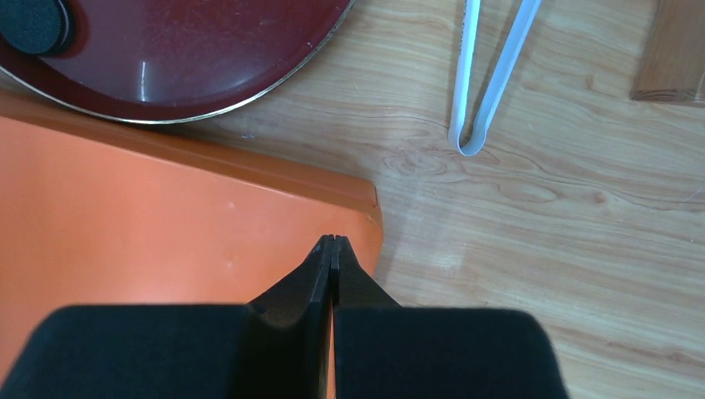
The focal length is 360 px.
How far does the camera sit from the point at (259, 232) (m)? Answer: The depth is 0.199m.
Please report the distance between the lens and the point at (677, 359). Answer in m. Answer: About 0.294m from the camera.
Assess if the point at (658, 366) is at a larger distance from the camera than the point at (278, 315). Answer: yes
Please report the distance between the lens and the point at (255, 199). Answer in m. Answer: I'd say 0.193m.
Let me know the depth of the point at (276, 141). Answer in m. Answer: Depth: 0.257m.
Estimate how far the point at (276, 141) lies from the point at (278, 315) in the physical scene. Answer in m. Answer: Somewhere around 0.200m.
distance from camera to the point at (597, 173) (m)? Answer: I'd say 0.256m.
